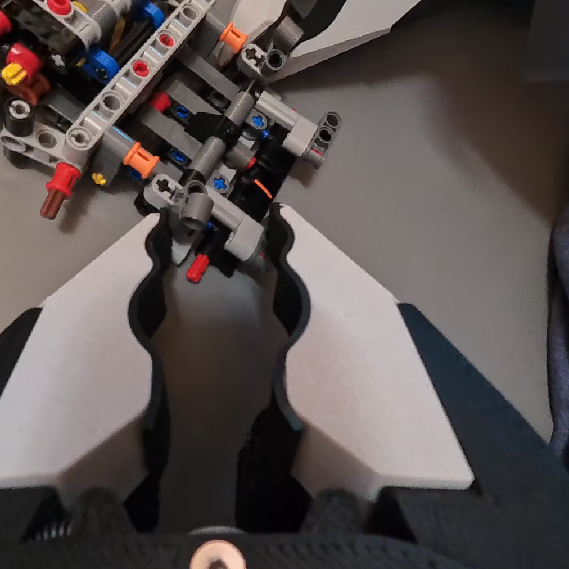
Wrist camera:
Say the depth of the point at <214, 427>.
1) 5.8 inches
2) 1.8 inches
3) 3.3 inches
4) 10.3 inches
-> 1)
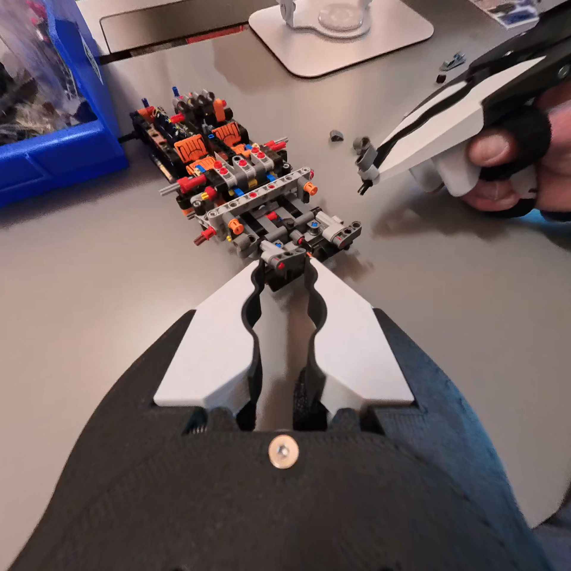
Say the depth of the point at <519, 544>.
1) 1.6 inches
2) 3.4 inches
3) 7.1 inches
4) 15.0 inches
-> 1)
